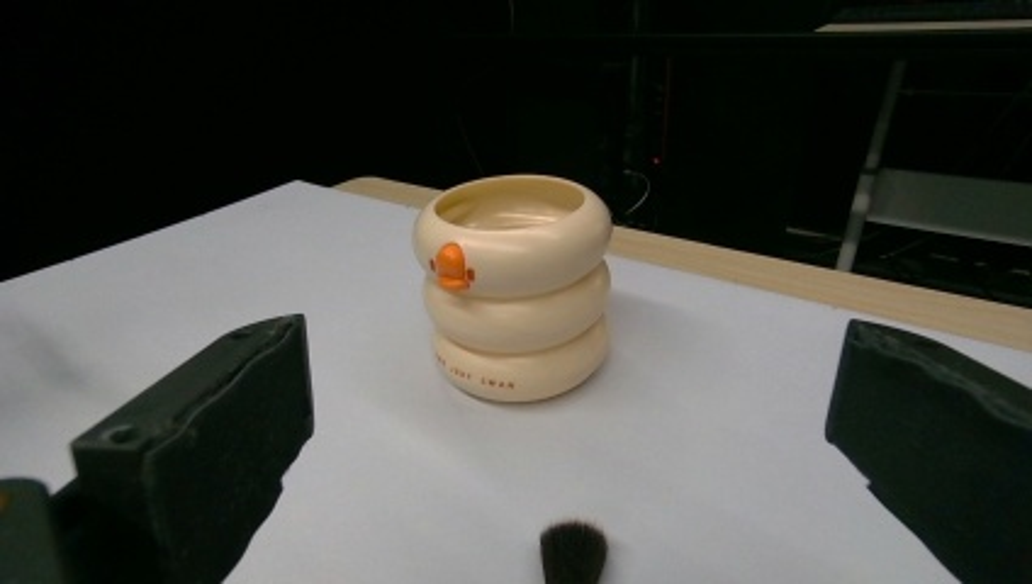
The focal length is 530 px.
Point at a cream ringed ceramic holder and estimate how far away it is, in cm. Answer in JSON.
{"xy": [548, 285], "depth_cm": 24.7}
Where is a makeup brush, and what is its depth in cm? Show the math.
Position in the image: (575, 546)
Edge pixels: (541, 552), (607, 552)
Size in the image = 607 - 541 = 66 px
Actual size ≈ 2.4 cm
Distance from the camera = focal length × actual size / size in the image = 530 × 2.4 / 66 = 19.3 cm
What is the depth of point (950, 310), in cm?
35.9
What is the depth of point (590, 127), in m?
1.428
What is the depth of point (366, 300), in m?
0.393
